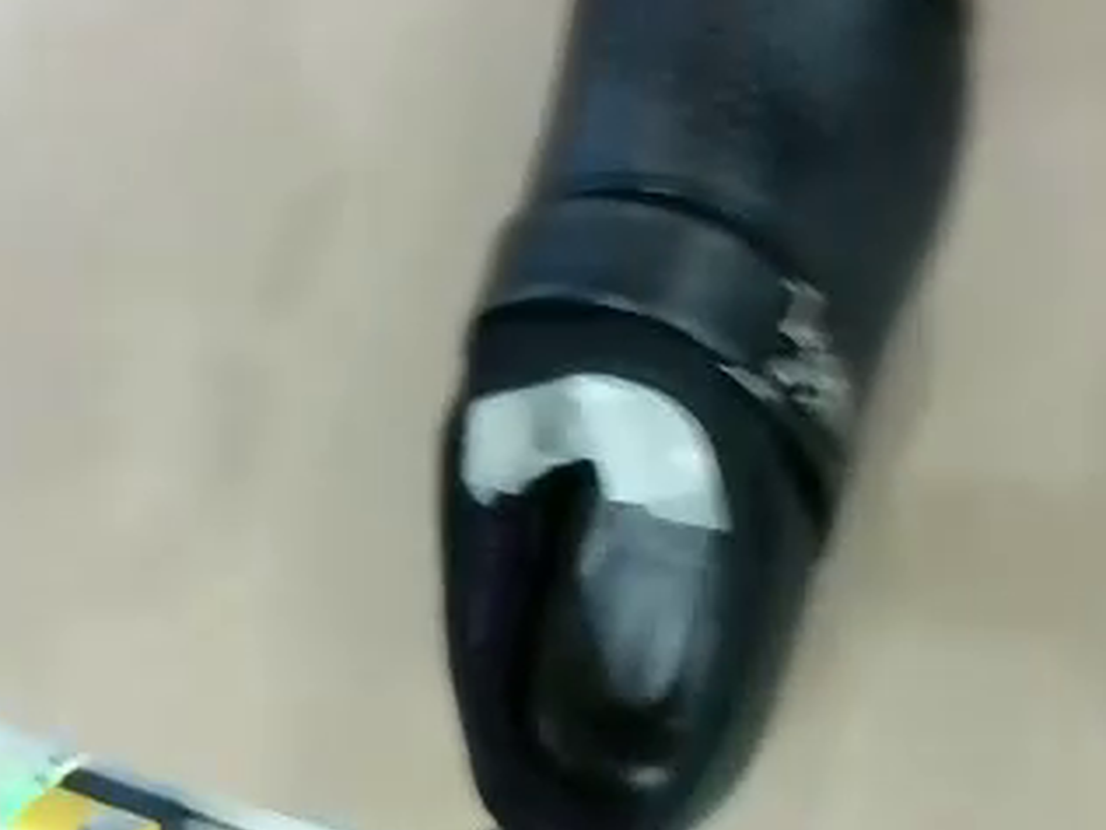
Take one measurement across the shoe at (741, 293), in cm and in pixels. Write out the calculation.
Actual span ≈ 7.6 cm
Edge pixels: (509, 231), (888, 333)
Span in the image = √((888 - 509)² + (333 - 231)²) = 392 px
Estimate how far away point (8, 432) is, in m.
0.396
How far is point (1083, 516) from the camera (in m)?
0.282
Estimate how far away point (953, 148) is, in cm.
25.5
